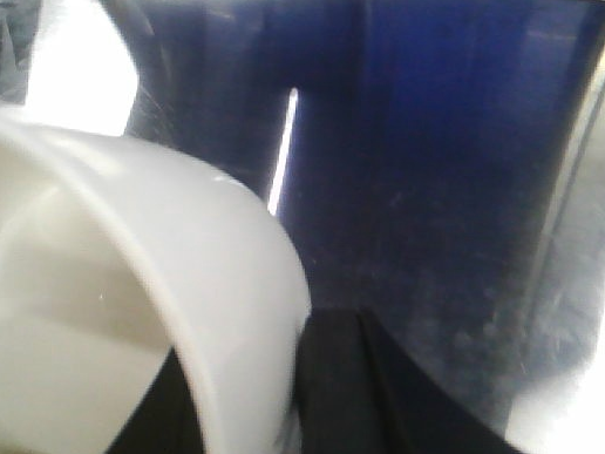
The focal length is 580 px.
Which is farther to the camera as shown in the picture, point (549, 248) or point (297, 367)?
point (549, 248)

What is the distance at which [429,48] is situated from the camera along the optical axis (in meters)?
0.489

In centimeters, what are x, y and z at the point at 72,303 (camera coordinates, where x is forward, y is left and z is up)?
(15.3, 6.1, -2.0)

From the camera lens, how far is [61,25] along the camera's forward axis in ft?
1.772

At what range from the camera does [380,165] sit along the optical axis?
16.51 inches

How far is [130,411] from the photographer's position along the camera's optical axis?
15.2 centimetres

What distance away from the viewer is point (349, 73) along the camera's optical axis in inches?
18.98

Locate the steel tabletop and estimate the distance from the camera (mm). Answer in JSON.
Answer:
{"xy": [428, 167], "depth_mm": 414}

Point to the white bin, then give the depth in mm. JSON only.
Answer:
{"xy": [76, 320], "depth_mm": 153}

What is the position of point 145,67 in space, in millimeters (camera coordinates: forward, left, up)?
(501, 139, 141)

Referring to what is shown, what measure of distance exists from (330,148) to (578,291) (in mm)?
190

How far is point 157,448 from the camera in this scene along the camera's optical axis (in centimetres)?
7.3

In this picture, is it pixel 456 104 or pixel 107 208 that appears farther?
pixel 456 104

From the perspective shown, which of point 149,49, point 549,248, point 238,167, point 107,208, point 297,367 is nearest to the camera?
point 107,208

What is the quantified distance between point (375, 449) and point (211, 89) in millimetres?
445

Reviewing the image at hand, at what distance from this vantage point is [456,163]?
0.414m

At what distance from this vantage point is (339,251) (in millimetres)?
379

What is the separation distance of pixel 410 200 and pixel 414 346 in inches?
4.20

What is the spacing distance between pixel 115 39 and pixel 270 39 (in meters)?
0.144
